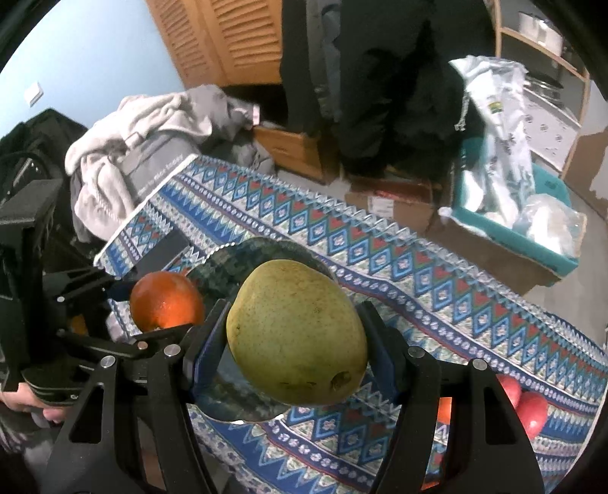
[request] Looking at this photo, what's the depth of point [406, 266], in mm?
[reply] Somewhere near 267mm.
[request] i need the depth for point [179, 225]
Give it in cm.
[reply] 44.8cm.
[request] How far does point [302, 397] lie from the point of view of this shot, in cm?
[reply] Roughly 7.7cm.
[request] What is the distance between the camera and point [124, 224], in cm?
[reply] Around 46.4cm.
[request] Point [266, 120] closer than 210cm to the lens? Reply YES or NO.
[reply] YES.
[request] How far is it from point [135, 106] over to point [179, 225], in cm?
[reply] Just about 41.2cm.
